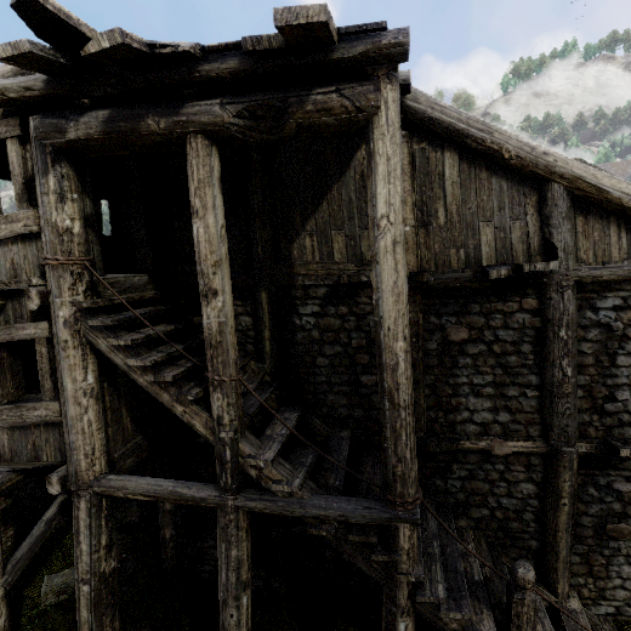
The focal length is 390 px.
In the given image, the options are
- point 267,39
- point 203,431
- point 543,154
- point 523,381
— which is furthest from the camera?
point 523,381

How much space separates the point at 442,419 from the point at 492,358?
137 centimetres

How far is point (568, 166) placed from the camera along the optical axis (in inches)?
230

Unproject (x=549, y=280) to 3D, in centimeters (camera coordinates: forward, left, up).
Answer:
(612, -371, 55)

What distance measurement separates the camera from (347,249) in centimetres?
680

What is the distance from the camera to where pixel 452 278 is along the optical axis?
6.40 metres

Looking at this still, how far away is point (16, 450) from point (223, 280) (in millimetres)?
4557

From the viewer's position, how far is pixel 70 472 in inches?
226

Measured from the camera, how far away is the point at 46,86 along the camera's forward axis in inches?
191

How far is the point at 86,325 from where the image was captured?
554cm

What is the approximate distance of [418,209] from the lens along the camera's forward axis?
21.3ft

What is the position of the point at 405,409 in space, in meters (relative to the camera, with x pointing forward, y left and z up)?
(4.69, -1.10, -1.14)

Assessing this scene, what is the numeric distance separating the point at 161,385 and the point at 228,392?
101cm

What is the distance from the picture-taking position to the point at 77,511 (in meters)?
5.83

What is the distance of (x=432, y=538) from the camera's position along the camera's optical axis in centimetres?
585

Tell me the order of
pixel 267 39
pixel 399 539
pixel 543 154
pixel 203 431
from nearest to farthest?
pixel 267 39 < pixel 399 539 < pixel 203 431 < pixel 543 154

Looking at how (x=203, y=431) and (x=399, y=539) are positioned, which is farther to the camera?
(x=203, y=431)

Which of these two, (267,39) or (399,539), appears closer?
(267,39)

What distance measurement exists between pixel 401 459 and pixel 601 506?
4.32 m

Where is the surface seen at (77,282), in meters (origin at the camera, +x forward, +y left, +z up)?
(5.51, 3.35, 0.47)

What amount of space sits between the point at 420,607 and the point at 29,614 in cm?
851

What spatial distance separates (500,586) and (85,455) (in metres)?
6.60

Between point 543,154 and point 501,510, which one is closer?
point 543,154
